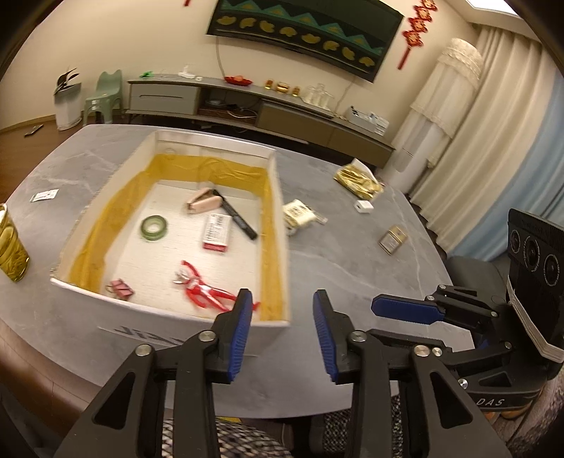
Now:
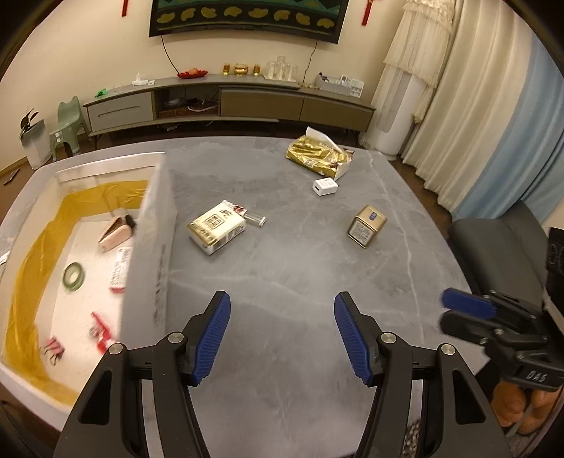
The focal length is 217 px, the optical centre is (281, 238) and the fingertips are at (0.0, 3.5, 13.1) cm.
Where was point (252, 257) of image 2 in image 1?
[319, 244]
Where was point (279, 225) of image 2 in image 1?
[335, 227]
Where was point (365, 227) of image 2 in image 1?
[394, 239]
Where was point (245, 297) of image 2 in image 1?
[317, 269]
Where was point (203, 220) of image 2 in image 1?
[287, 209]
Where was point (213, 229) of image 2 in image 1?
[296, 217]
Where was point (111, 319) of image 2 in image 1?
[203, 270]
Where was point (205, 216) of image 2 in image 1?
[288, 206]
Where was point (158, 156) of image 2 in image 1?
[271, 151]
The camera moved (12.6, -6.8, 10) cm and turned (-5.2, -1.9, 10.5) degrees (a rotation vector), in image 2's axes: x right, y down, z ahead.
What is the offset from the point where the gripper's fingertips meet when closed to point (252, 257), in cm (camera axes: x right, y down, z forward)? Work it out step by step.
Same point in image 1: (319, 244)
Lens distortion: small
Without the rotation = (319, 244) rotated by (5.2, 1.9, -10.5) degrees = (325, 217)
Parallax in x = 325 - 252 = 73 px
Pixels from centre = 325 - 281 = 44 px
Depth = (focal length × move right - pixels from centre × move ahead) / parallax = (217 × 12.6 - 44 × 10) / 73 = (2734.2 - 440) / 73 = 2294.2 / 73 = 31.4 cm
Right of the camera = (x - centre x) × depth / focal length = (252 - 281) × 31.4 / 217 = -4.2 cm
Down from the camera = (y - centre y) × depth / focal length = (257 - 238) × 31.4 / 217 = 2.7 cm
Offset = (right, down, depth) - fingertips = (-4.2, 2.7, 31.4) - (0.0, 3.5, 13.1) = (-4.2, -0.8, 18.3) cm
Between the fingers? no
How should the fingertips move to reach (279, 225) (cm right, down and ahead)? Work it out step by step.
Same point in image 1: (335, 227)
Lens distortion: small
Without the rotation = (335, 227) rotated by (5.2, 1.9, -10.5) degrees = (339, 196)
Parallax in x = 339 - 279 = 60 px
Pixels from centre = 339 - 281 = 58 px
Depth = (focal length × move right - pixels from centre × move ahead) / parallax = (217 × 12.6 - 58 × 10) / 60 = (2734.2 - 580) / 60 = 2154.2 / 60 = 35.9 cm
Right of the camera = (x - centre x) × depth / focal length = (279 - 281) × 35.9 / 217 = -0.3 cm
Down from the camera = (y - centre y) × depth / focal length = (225 - 238) × 35.9 / 217 = -2.2 cm
Offset = (right, down, depth) - fingertips = (-0.3, -2.2, 35.9) - (0.0, 3.5, 13.1) = (-0.3, -5.7, 22.8) cm
Between the fingers? no
